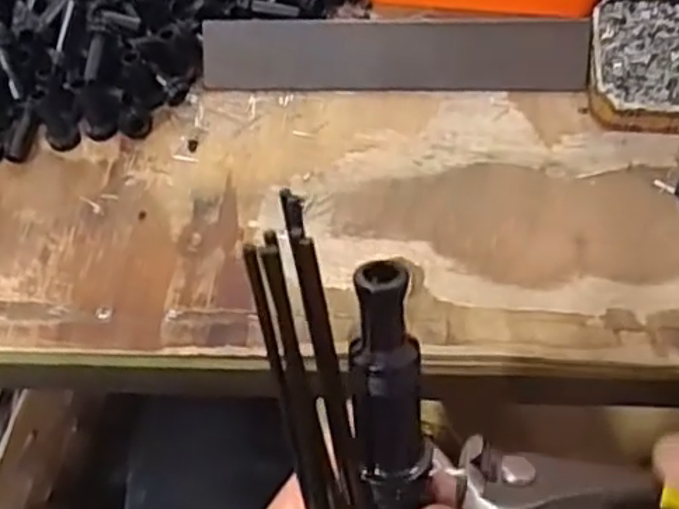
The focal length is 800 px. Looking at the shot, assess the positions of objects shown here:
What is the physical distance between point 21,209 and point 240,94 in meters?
0.138

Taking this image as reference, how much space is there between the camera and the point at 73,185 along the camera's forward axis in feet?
1.453

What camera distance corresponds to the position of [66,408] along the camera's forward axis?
3.325ft

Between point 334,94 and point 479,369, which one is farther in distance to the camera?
point 334,94

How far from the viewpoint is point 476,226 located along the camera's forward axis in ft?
1.341

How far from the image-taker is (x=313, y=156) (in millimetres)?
441

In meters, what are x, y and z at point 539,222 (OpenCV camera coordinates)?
(0.102, -0.016, 0.407)

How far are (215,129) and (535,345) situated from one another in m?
0.214

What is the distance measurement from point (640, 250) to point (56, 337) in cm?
28.9

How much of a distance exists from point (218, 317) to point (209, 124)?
0.411 ft

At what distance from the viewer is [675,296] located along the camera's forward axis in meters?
0.376

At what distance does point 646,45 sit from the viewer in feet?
1.444

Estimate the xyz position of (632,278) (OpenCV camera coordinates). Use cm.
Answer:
(14.1, 1.1, 38.5)

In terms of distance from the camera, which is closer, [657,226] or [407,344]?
[407,344]

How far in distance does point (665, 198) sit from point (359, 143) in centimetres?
16.2

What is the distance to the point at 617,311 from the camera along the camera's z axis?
0.374 m

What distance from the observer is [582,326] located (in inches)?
14.63

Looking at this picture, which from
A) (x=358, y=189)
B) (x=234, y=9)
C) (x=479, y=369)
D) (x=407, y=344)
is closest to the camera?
(x=407, y=344)

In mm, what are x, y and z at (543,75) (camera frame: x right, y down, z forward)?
(117, -103, 458)

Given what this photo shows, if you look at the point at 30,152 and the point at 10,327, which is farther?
the point at 30,152

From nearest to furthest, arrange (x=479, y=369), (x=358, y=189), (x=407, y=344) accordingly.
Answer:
(x=407, y=344) < (x=479, y=369) < (x=358, y=189)

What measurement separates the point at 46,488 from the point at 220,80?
72.5cm

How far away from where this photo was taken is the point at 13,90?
1.486ft
